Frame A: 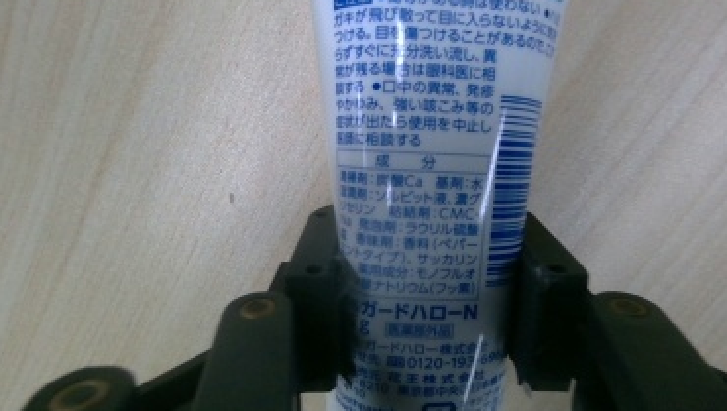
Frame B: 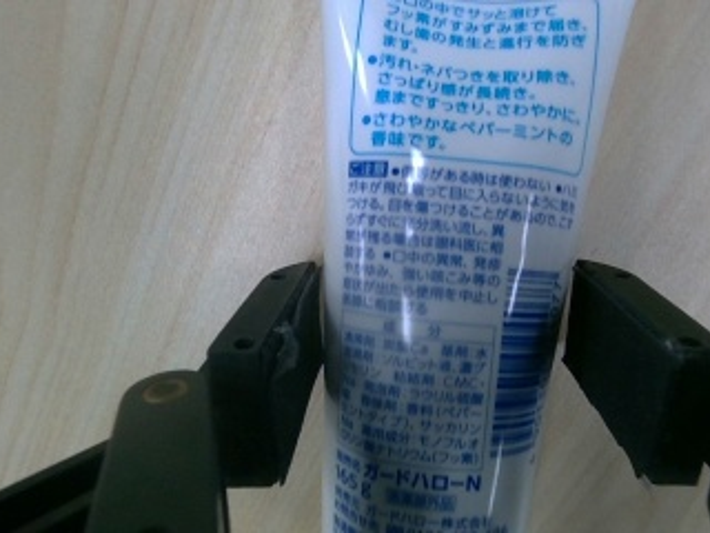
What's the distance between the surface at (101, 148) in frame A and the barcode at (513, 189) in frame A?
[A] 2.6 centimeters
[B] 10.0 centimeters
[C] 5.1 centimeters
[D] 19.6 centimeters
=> B
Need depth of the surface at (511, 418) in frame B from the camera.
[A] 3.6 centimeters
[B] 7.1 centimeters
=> B
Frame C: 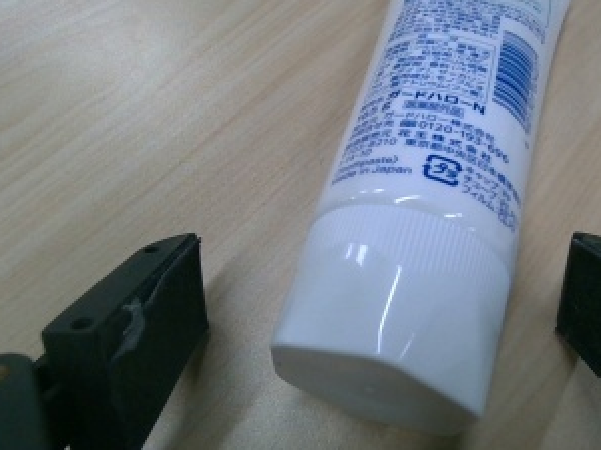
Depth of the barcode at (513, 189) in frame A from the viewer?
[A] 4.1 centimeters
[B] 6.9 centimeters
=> B
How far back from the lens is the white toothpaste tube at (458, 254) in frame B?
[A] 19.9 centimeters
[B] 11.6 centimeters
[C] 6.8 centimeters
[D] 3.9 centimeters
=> C
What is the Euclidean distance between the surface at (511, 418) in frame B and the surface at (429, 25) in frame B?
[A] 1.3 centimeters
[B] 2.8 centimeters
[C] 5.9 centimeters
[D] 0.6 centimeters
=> C
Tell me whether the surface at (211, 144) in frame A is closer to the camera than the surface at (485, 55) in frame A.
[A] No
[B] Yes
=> A
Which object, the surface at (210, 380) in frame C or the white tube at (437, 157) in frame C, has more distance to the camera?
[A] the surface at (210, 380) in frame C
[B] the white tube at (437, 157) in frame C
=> A
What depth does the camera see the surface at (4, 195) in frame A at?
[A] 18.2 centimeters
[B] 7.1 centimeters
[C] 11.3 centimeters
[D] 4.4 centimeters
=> C
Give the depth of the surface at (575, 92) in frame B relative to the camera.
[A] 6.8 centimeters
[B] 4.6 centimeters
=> A
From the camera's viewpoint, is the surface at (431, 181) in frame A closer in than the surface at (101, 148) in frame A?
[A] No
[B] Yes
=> B
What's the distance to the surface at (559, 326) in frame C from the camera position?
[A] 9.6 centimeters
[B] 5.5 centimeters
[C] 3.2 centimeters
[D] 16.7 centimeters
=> A
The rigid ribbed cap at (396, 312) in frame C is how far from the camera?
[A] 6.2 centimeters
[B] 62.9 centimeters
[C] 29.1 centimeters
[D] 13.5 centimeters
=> A
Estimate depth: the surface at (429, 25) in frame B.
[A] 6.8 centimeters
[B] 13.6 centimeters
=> A
